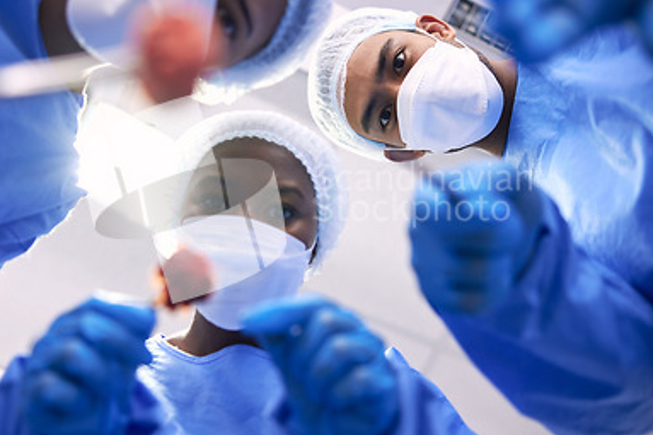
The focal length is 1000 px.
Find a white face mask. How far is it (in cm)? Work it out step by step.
Pixel: (241, 263)
Edges: (156, 236), (300, 282)
Size in the image = sqrt((300 - 156)**2 + (282 - 236)**2) = 151 px
Real size ~ 15.7 cm
Distance = focal length * real size / size in the image = 1000 * 15.7 / 151 = 104.0 cm
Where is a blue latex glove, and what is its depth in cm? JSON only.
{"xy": [87, 377], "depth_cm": 79.3}
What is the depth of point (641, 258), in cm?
94.8
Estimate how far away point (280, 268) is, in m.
1.043
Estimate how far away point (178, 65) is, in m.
0.820
